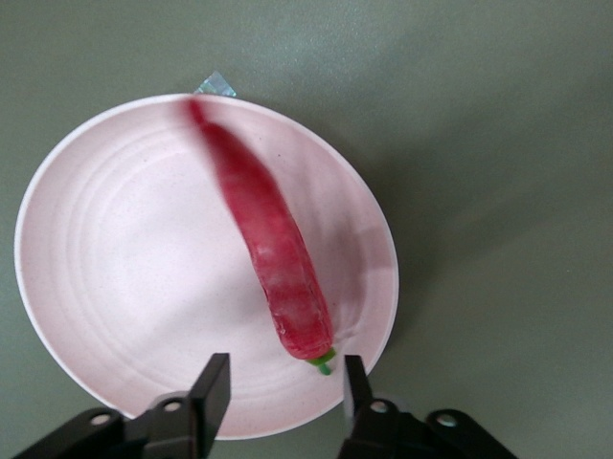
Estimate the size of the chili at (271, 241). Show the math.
Physical size ≈ 15.3 cm
Edges: (226, 128), (325, 374)
Apparent size = √((325 - 226)² + (374 - 128)²) = 265 px
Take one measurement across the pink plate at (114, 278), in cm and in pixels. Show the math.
Physical size ≈ 19.8 cm
Edges: (18, 215), (395, 312)
Apparent size = √((395 - 18)² + (312 - 215)²) = 389 px
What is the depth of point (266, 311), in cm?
22.0
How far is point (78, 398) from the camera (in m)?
0.251
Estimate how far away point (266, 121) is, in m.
0.176
